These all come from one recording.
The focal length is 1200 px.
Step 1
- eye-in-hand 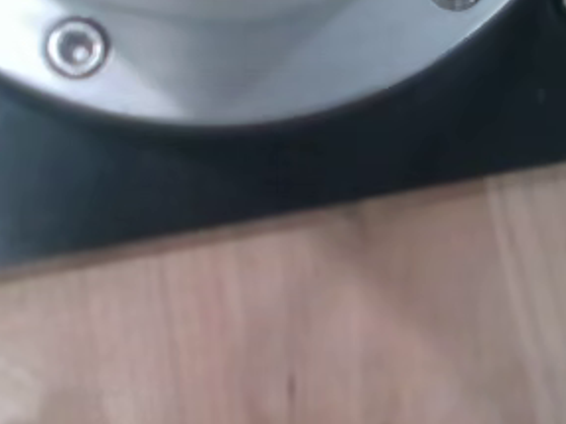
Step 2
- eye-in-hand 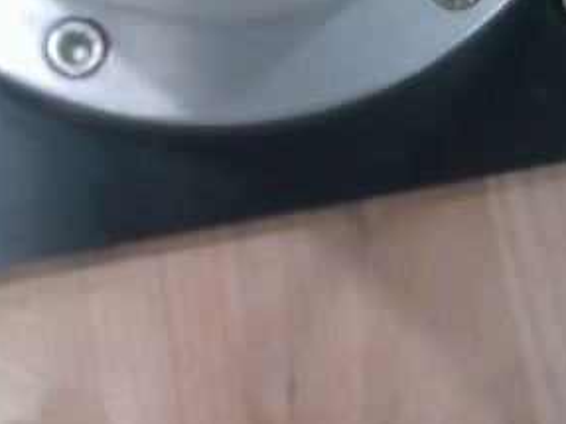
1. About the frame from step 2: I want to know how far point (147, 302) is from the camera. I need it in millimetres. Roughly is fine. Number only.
179
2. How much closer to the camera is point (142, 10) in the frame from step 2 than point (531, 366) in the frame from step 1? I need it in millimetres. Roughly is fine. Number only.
43
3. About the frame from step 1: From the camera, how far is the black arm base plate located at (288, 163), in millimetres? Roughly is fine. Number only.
164
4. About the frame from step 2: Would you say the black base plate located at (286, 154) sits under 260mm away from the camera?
yes
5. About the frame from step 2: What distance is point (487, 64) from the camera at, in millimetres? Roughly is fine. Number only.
169
